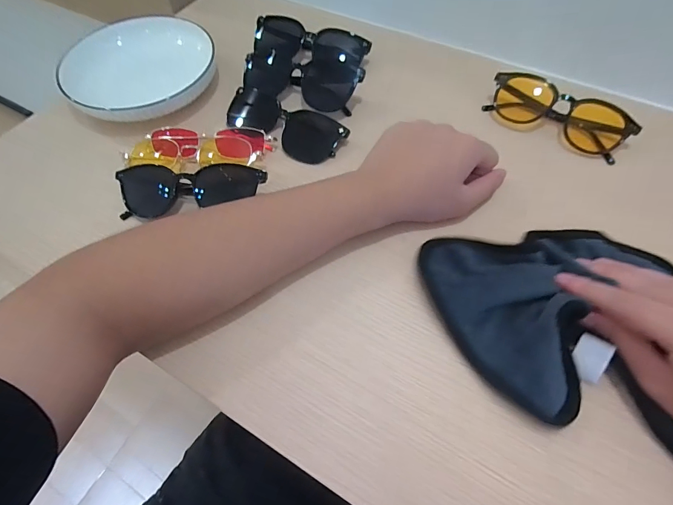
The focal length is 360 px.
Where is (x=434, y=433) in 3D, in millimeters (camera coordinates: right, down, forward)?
(67, 123, 247)

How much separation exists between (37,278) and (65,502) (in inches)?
38.62

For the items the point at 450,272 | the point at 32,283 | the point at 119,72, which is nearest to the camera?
the point at 32,283

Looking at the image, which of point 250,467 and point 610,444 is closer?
point 610,444

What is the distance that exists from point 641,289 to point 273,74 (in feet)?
1.374

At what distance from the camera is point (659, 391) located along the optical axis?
24.3 centimetres

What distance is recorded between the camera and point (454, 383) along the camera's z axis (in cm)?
26.0

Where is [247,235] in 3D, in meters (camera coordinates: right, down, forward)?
(-0.071, -0.013, 0.288)

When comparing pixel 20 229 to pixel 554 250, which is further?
pixel 20 229

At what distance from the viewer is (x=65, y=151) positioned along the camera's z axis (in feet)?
1.535

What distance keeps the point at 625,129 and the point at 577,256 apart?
160mm

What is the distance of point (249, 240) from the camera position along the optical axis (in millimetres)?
289

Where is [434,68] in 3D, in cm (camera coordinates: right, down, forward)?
(11.5, -21.7, 44.2)

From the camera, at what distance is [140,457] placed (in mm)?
946

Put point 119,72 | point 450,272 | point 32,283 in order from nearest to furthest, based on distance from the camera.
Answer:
point 32,283 < point 450,272 < point 119,72

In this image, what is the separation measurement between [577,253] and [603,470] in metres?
0.161

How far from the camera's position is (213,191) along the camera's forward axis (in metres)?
0.328

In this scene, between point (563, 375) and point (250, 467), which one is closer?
point (563, 375)

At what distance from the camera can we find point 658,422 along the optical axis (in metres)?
0.250

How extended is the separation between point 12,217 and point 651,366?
0.626 metres

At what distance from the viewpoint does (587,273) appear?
28.7 cm

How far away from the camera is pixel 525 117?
400 mm

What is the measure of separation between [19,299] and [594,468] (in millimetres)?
380
